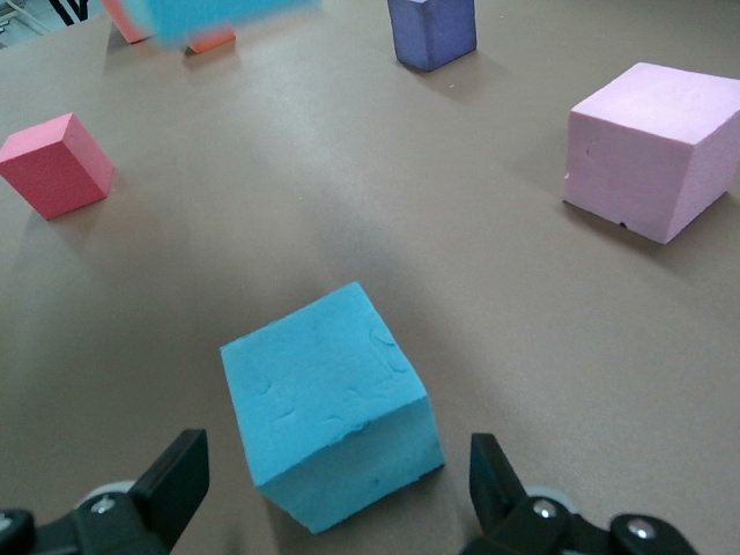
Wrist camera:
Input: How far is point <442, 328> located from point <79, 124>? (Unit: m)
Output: 0.393
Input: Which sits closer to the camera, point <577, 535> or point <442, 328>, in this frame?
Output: point <577, 535>
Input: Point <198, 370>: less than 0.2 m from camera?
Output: No
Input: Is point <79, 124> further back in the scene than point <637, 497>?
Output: Yes
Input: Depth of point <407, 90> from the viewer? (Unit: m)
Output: 0.422
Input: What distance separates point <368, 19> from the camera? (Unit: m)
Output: 0.587
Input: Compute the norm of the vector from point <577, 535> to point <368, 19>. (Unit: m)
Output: 0.633
